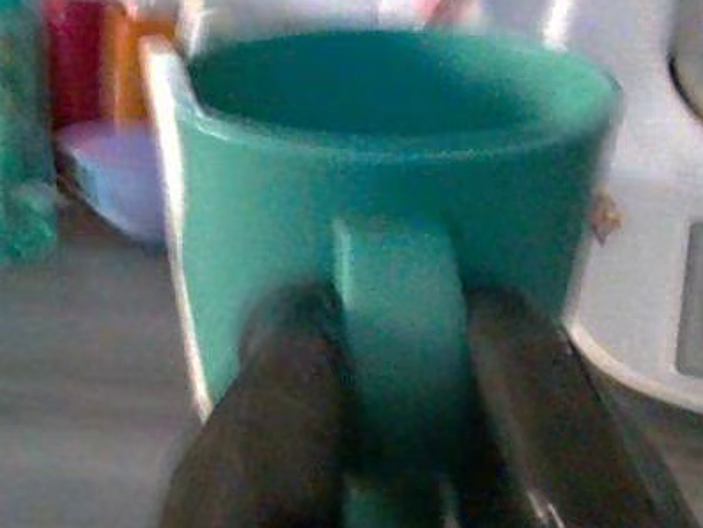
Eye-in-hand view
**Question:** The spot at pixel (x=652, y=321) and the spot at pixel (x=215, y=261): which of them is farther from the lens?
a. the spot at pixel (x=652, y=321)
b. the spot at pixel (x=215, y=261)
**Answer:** a

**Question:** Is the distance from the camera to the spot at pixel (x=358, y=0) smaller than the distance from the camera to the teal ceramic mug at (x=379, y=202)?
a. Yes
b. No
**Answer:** b

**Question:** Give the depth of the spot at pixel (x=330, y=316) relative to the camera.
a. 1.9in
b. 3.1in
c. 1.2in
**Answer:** b

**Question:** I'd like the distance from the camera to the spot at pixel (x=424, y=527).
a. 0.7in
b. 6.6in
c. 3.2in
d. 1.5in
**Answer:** c

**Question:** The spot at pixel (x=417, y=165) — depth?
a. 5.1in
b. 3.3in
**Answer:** b

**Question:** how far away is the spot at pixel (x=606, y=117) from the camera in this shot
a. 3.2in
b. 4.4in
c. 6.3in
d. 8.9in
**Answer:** b

